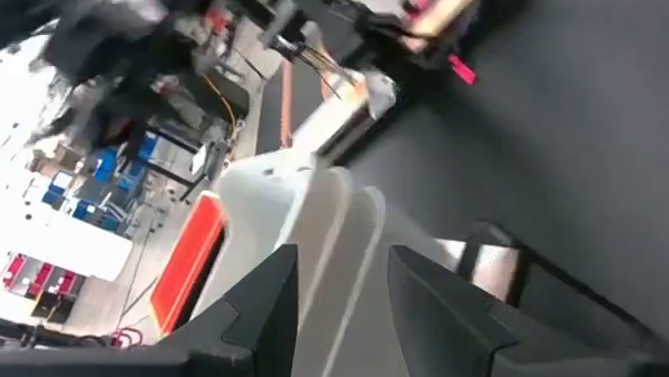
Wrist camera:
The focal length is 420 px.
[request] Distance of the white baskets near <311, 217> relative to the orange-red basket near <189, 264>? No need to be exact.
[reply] 361 millimetres
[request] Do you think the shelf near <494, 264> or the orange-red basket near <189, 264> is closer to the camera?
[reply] The shelf
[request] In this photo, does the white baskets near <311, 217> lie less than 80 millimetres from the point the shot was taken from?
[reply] No
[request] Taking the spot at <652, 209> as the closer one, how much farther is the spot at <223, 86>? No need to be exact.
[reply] 4029 millimetres
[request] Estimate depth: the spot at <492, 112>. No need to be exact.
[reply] 502 millimetres
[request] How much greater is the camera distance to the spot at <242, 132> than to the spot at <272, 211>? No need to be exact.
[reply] 3954 millimetres
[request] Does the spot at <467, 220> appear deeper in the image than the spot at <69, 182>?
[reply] No
